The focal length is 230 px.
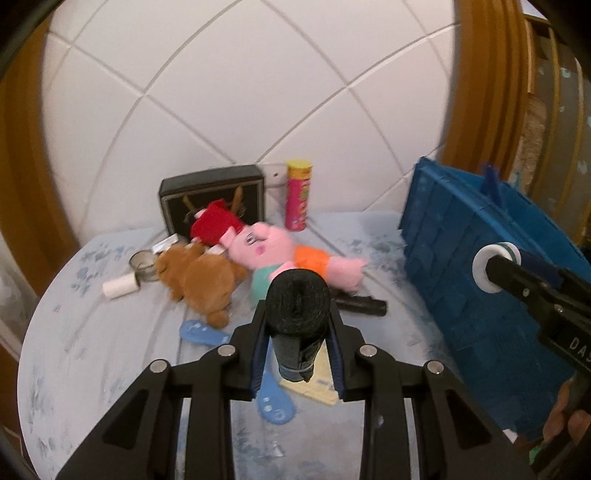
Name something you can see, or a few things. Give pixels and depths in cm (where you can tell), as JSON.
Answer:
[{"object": "pink chips can", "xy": [298, 195], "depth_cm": 61.1}, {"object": "brown plush", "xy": [200, 274], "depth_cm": 40.4}, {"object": "black rolled cloth", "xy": [297, 305], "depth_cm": 10.3}, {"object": "black box", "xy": [212, 196], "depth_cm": 53.0}, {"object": "glass cup", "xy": [142, 263]}, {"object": "red plush", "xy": [214, 221], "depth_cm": 50.0}]

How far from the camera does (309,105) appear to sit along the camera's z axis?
56.9cm

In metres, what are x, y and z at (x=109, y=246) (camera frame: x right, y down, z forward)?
(-0.625, -0.013, 0.576)

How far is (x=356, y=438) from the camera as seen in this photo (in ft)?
0.852

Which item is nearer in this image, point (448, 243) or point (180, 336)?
point (448, 243)

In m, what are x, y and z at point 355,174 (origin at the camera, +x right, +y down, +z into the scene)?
(0.214, -0.264, 0.745)

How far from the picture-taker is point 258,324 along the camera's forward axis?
9.8cm

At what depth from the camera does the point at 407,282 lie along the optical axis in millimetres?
541

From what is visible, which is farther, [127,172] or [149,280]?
[127,172]

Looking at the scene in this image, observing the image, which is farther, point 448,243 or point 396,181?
point 396,181

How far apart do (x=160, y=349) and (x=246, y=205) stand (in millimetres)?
412

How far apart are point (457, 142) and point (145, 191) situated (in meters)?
1.101

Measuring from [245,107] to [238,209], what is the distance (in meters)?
0.297

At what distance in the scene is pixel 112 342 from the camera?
340mm

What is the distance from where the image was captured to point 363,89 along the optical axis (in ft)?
1.823

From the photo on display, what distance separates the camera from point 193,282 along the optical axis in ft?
1.311

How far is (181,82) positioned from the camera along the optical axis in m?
0.439

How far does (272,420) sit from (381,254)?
0.509 metres
